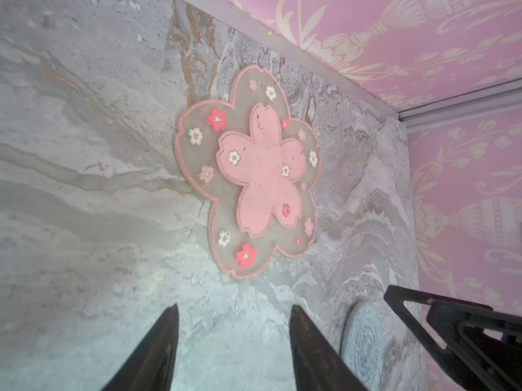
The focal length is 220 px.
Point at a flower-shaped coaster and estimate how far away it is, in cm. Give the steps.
Position in the image: (246, 150)
Edges: (229, 102), (285, 254)
Apparent size = √((285 - 229)² + (254 - 102)²) = 162 px
True size ≈ 12.1 cm
Depth = focal length × true size / apparent size = 220 × 12.1 / 162 = 16.4 cm
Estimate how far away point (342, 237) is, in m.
0.251
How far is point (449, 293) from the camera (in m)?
0.441
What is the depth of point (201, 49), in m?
0.149
